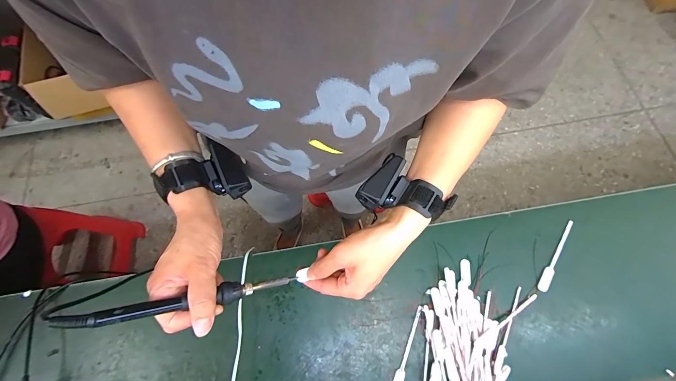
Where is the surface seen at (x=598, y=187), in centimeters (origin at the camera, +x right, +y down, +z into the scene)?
(111.7, -1.4, 128.8)

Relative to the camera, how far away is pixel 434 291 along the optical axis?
1.672ft

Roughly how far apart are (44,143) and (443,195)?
6.112 feet

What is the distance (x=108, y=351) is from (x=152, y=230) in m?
0.90

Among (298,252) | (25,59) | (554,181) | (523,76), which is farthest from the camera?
(554,181)

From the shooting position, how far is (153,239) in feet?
4.15

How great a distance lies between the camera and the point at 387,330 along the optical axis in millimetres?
496

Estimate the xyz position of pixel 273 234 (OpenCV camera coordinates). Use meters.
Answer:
(-0.273, 0.186, 1.277)

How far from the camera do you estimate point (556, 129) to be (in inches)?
54.01

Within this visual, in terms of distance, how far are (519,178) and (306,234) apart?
0.94 meters

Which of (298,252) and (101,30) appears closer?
(101,30)

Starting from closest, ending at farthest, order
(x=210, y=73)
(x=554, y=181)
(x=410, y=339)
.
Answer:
(x=210, y=73) < (x=410, y=339) < (x=554, y=181)

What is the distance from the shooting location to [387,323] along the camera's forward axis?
1.639ft

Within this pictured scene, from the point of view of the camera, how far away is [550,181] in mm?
1299

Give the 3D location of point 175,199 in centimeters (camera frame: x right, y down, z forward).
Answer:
(-17.4, 1.0, 32.0)

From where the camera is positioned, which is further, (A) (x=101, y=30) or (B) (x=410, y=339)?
(B) (x=410, y=339)

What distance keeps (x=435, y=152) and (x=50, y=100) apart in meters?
1.33

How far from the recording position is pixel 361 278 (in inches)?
12.47

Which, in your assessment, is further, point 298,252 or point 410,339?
point 298,252

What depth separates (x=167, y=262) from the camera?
291mm

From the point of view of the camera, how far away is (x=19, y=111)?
1.21 metres

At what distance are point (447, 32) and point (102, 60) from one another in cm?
30.5

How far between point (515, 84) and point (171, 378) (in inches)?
24.73
